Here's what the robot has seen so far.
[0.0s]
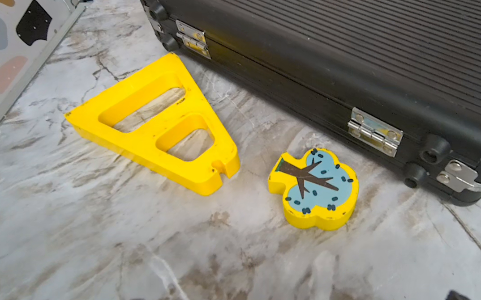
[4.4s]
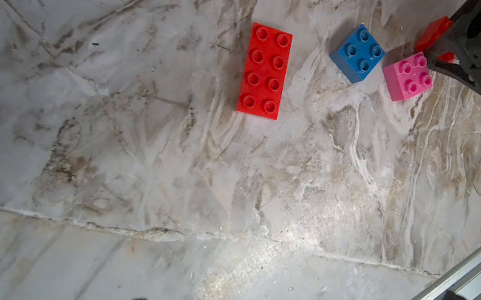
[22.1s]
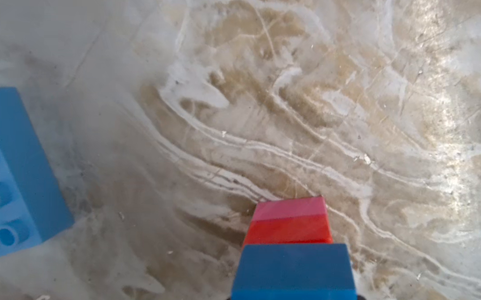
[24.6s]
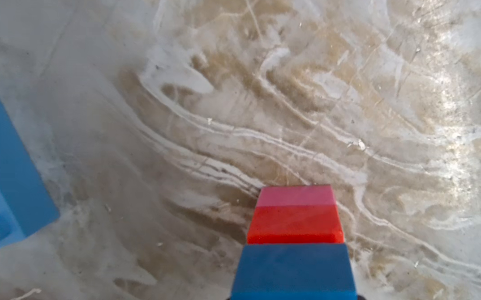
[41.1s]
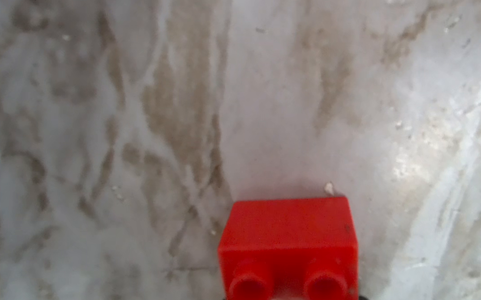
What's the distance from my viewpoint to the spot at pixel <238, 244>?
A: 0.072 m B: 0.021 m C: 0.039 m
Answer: A: 0.072 m
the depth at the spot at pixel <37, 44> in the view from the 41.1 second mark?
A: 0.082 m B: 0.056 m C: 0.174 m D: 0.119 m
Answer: A: 0.082 m
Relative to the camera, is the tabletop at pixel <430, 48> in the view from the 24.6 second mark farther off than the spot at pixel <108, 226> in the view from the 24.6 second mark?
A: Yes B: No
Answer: B: No
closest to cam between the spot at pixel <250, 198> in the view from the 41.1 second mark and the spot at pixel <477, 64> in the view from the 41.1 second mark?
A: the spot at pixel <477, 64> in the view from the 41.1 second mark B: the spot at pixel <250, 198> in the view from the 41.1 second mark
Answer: A: the spot at pixel <477, 64> in the view from the 41.1 second mark
